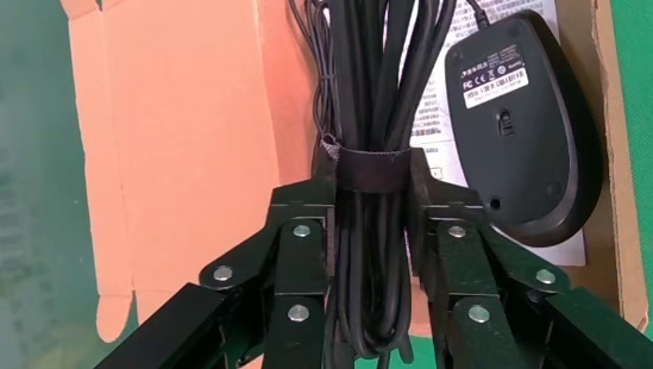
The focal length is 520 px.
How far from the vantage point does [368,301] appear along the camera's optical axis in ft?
0.529

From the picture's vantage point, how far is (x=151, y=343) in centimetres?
9.3

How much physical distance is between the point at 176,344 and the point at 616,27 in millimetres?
215

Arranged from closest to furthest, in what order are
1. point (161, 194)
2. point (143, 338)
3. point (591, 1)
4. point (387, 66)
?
point (143, 338)
point (387, 66)
point (591, 1)
point (161, 194)

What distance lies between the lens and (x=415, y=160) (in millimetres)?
155

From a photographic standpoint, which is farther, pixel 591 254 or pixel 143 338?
pixel 591 254

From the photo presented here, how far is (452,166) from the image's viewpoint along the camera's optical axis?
269 mm

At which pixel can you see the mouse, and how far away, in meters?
(523, 127), 0.225 meters

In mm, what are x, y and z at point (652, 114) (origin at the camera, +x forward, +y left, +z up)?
(211, -137, 29)

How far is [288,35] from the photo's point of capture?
0.305 meters

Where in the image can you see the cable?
(385, 43)

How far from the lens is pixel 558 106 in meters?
0.213

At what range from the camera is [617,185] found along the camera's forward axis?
0.671 feet

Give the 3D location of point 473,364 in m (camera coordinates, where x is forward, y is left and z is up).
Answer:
(0.084, -0.024, -0.029)

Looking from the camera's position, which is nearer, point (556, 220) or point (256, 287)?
point (256, 287)

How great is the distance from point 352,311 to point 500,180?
11.2 cm

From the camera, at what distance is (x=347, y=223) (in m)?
0.155

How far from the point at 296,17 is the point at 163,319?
0.785 feet
